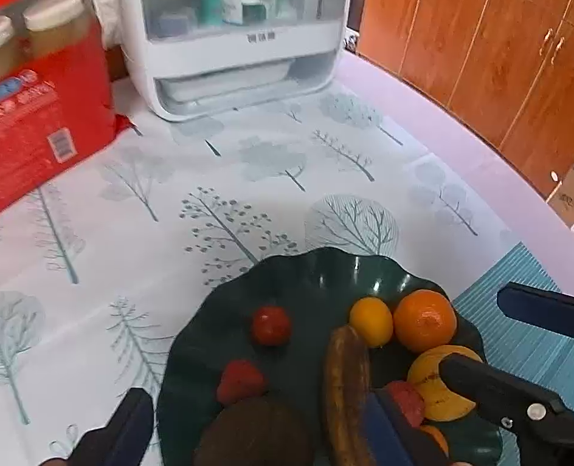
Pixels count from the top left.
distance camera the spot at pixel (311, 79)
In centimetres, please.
46.9 cm
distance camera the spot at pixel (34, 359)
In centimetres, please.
23.0 cm
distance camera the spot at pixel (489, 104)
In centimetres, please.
154.3 cm
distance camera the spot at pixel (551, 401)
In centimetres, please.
9.4 cm
